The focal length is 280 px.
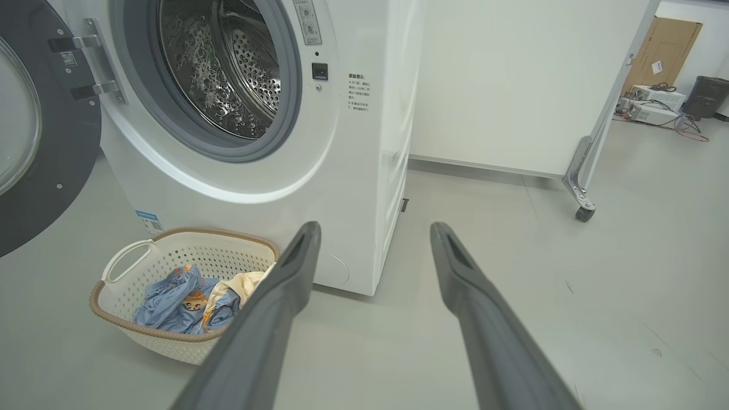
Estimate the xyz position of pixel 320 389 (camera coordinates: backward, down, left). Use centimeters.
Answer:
(-47.2, 28.1, 7.6)

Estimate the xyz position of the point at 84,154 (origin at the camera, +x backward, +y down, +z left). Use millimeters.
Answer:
(-452, -121, 474)

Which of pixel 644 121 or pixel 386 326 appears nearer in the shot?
pixel 386 326

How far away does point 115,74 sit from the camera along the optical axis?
1.493 feet

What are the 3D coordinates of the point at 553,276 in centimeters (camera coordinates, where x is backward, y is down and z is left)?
(-69.0, 12.8, -47.4)

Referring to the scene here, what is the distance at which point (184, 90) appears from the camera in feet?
1.75

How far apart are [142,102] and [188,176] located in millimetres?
142

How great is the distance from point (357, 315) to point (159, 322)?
0.37 metres

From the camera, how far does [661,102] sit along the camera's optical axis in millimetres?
2001

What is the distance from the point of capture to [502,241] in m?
0.79

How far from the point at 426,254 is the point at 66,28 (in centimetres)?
80.4

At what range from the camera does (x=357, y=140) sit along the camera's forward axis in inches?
15.74

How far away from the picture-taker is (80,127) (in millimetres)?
436

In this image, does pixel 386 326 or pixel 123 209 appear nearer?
pixel 386 326

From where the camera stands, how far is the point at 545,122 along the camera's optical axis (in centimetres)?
88.8

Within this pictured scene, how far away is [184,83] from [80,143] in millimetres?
208

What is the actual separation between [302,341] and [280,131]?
38.8cm

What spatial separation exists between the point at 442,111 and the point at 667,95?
2380 mm

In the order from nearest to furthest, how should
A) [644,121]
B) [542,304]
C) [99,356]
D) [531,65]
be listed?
[99,356], [542,304], [531,65], [644,121]

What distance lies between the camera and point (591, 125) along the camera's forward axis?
865 mm

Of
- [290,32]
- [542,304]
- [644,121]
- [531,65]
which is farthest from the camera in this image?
[644,121]

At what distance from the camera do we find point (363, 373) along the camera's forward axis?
0.49 metres

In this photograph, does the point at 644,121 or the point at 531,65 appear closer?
the point at 531,65
